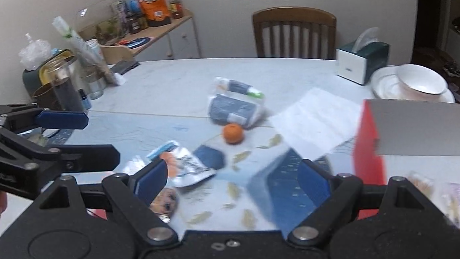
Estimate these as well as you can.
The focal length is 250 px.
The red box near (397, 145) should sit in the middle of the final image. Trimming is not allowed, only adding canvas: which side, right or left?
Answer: Right.
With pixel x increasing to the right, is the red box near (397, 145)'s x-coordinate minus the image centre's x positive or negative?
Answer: Positive.
